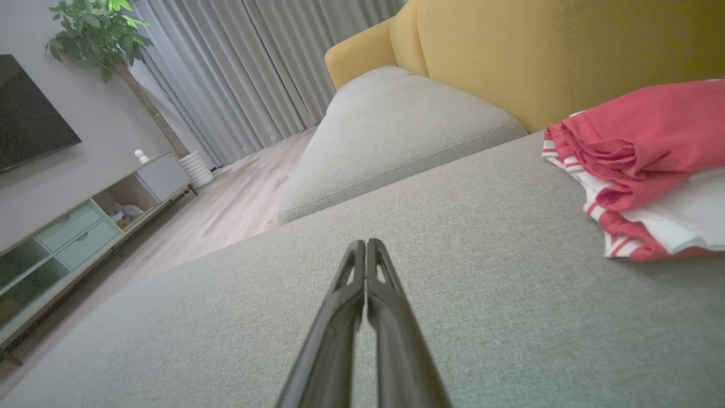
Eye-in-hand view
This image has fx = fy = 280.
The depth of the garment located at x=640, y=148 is 15.7 centimeters.
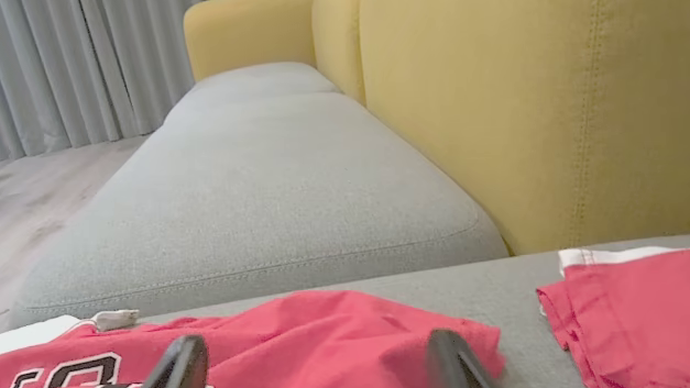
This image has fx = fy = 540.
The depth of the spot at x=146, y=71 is 347.2 centimeters.
